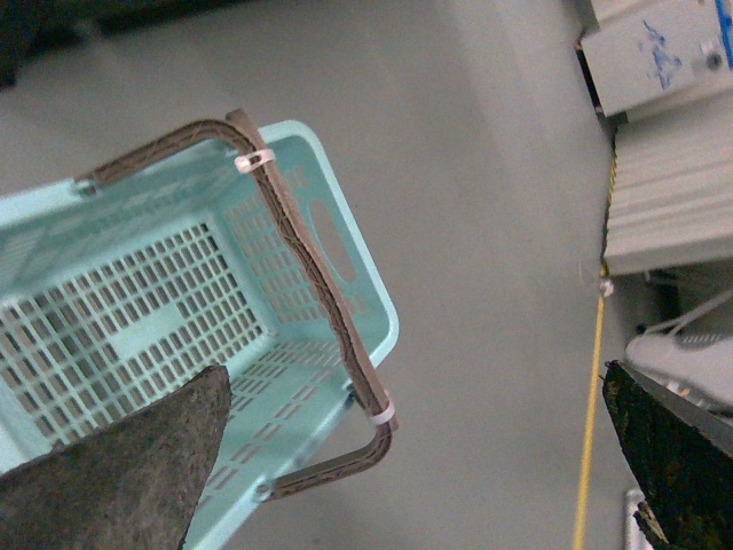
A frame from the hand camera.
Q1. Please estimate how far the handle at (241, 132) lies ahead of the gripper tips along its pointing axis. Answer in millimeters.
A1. Approximately 237mm.

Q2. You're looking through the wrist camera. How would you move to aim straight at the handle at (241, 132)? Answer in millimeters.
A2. 94mm to the left, 0mm up.

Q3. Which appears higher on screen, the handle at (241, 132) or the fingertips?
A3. The handle at (241, 132).

